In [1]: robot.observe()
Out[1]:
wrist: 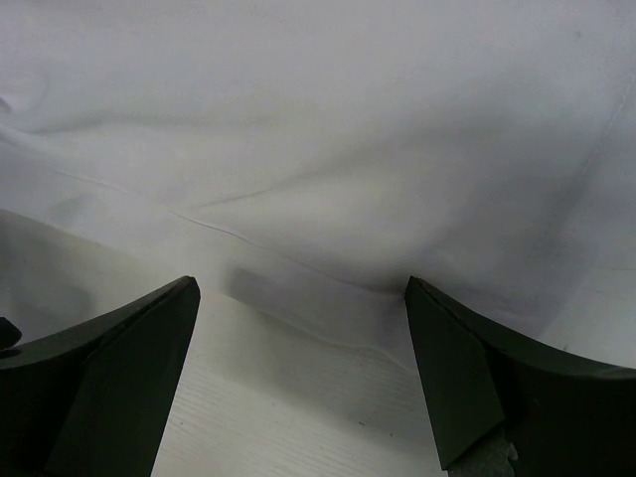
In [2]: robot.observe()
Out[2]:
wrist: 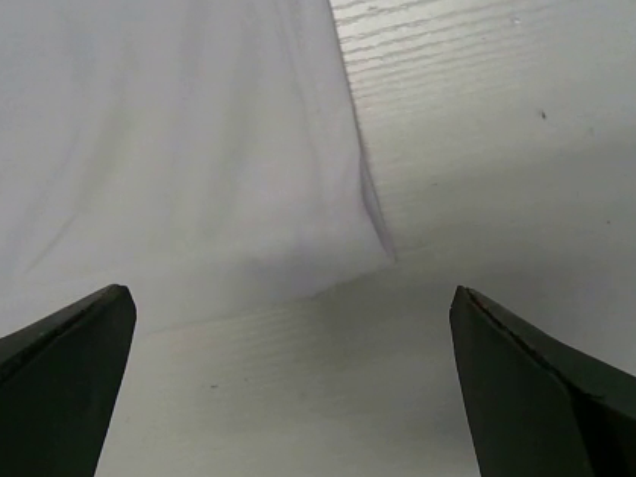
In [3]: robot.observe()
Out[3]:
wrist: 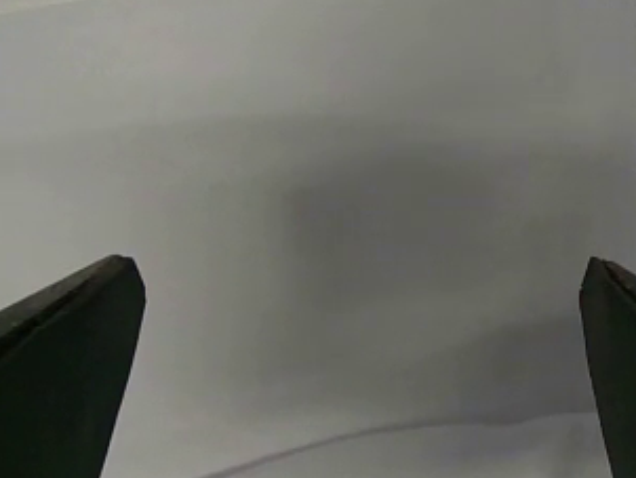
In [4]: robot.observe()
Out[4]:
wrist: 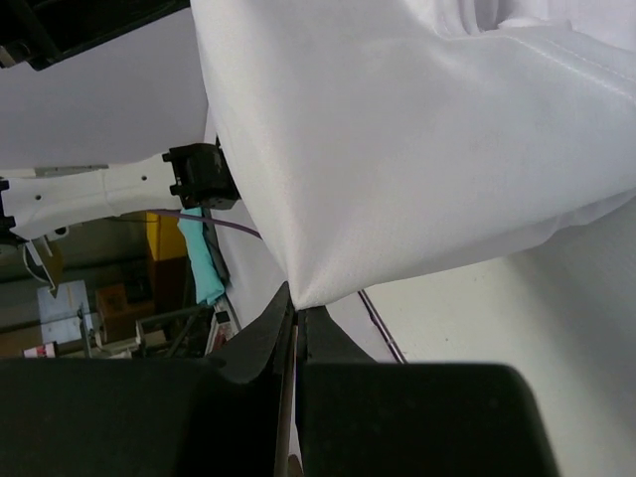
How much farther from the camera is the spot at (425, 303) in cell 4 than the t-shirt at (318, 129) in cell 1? 0.223 metres
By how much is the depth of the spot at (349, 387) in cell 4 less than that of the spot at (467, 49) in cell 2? 0.168 metres
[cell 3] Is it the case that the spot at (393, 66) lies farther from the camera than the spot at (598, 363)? Yep
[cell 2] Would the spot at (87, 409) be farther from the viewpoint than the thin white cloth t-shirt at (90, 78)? Nope
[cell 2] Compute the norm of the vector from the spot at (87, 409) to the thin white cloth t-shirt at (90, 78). About 0.146 metres
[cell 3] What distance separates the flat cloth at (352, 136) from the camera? About 0.207 metres
